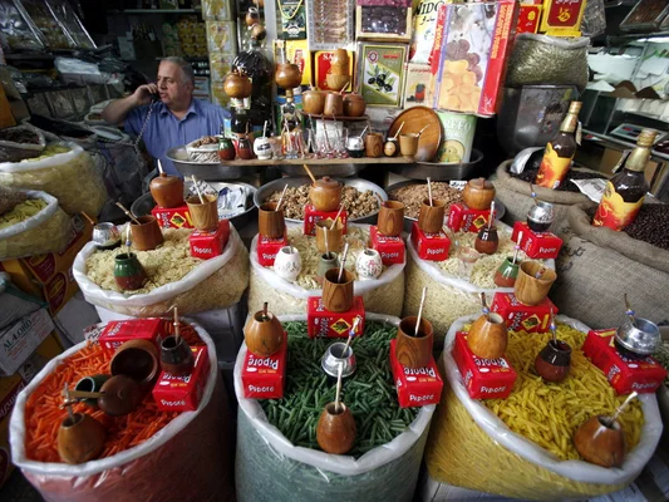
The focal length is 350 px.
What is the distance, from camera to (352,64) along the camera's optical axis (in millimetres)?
2264

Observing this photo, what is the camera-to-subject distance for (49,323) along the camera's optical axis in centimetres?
174

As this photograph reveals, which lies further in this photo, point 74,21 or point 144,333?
point 74,21

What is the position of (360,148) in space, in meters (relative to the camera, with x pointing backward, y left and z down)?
(-2.04, -0.16, -0.60)

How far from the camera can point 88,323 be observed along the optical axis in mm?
2049

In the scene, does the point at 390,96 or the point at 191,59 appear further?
the point at 191,59

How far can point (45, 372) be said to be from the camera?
3.80ft

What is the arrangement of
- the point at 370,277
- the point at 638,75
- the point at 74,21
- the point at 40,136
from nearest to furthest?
the point at 370,277
the point at 40,136
the point at 638,75
the point at 74,21

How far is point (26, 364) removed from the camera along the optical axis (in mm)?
1641

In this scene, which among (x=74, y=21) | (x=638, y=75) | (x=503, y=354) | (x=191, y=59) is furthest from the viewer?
(x=191, y=59)

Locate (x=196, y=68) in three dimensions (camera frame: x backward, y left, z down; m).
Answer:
(-4.74, 1.88, -2.49)

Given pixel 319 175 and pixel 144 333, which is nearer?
pixel 144 333

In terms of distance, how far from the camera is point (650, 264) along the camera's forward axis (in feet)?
4.46

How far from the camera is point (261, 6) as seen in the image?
10.5ft

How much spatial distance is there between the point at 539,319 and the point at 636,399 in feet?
1.11

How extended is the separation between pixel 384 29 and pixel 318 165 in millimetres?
981

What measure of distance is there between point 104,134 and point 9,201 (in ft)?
5.18

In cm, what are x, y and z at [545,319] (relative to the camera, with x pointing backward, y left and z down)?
(-125, -76, 25)

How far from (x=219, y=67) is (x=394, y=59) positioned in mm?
2903

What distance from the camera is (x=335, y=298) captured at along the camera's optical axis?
3.76ft

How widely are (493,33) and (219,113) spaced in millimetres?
2037

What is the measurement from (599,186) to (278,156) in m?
1.72

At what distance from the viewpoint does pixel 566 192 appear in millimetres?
1812
